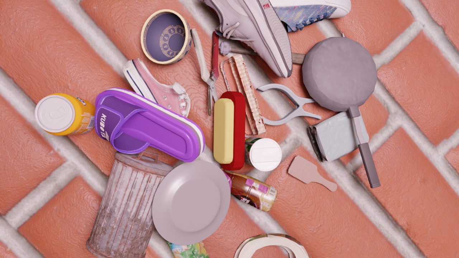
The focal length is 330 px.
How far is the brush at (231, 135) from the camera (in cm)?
71.7
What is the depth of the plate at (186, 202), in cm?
67.0
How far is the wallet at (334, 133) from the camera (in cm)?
77.9
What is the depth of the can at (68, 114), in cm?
65.0
